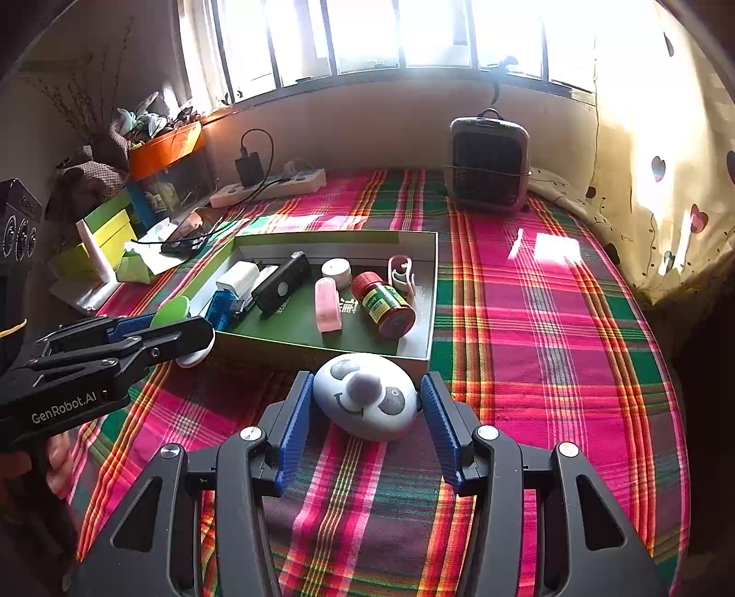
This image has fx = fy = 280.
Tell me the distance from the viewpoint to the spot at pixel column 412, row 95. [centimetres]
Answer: Around 42.3 centimetres.
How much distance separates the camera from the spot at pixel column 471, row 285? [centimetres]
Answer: Depth: 25.4 centimetres.
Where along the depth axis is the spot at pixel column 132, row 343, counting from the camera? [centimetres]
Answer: I'd say 9.5 centimetres.
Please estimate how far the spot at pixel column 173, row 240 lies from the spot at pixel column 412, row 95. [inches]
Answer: Straight line: 19.6 inches.
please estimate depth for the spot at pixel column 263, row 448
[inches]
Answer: Close to 2.9 inches.
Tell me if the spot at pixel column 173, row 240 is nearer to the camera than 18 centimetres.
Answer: no
